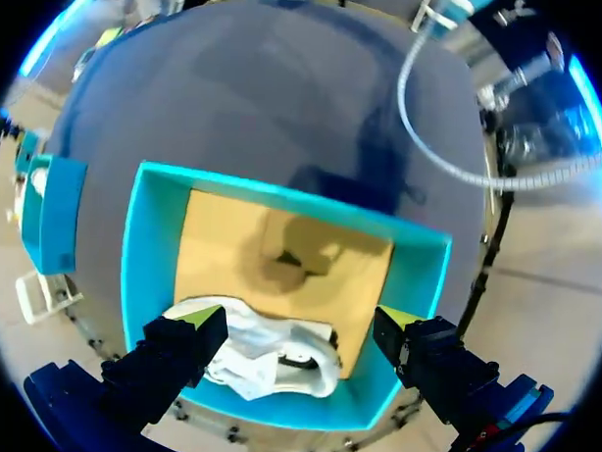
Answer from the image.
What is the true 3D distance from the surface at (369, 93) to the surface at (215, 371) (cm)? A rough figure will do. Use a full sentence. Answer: The surface at (215, 371) lies at a distance from the surface at (369, 93) of about 54 cm.
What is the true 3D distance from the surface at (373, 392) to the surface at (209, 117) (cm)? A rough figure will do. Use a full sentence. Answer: The surface at (209, 117) lies at a distance from the surface at (373, 392) of about 55 cm.
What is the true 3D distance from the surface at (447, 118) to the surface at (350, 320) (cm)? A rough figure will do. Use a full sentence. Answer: The surface at (350, 320) lies at a distance from the surface at (447, 118) of about 48 cm.
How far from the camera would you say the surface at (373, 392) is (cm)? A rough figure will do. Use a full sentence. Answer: In camera coordinates, the surface at (373, 392) has a depth of 22 cm.
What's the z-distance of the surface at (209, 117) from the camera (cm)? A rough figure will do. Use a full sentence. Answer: The range from the camera to the surface at (209, 117) is 33 cm.
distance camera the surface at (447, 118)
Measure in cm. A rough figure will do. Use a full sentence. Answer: From the viewpoint of this photo, the surface at (447, 118) is 34 cm away.
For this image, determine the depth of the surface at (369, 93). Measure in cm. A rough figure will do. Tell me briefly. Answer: The depth at the surface at (369, 93) is 34 cm.
